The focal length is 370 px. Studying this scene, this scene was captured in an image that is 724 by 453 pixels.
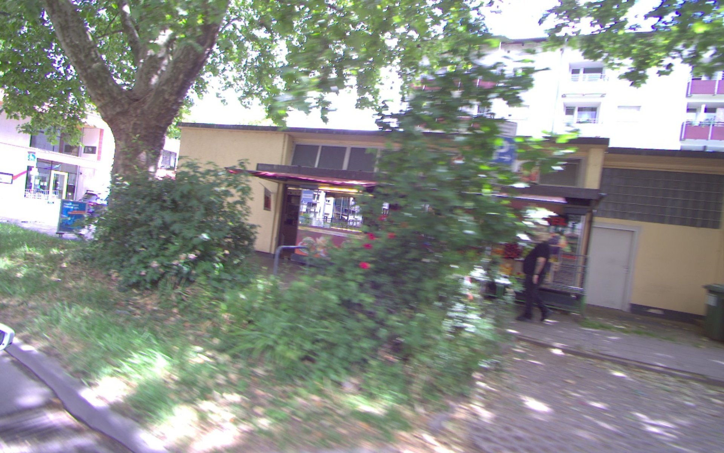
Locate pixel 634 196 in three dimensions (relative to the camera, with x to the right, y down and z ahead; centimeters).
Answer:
(683, -98, 940)

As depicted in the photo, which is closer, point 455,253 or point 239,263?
point 455,253

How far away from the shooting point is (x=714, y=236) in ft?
28.8

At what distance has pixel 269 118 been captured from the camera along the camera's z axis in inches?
135

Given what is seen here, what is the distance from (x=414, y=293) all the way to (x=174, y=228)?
3344mm

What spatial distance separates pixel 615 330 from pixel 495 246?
486 cm

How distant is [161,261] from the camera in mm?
5103

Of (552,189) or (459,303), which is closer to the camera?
(459,303)

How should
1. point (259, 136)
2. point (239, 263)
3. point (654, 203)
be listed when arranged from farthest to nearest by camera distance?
point (259, 136) > point (654, 203) > point (239, 263)

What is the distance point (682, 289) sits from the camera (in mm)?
8975

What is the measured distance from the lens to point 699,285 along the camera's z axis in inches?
349

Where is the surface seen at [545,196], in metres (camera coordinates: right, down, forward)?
(4.03, -0.84, 8.23)

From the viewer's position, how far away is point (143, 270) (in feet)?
18.2

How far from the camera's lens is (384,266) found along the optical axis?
14.6 feet

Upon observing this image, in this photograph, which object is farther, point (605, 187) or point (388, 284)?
point (605, 187)

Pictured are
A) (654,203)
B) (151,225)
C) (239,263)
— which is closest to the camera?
(151,225)

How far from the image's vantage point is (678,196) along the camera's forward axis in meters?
9.07

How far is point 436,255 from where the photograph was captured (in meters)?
4.03

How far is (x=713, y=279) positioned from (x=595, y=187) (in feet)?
11.0

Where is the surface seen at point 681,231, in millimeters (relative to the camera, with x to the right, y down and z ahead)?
(7699, -130, 8998)

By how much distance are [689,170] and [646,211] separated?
4.15ft

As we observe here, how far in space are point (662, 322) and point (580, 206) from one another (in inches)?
134

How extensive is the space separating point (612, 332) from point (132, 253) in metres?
8.32
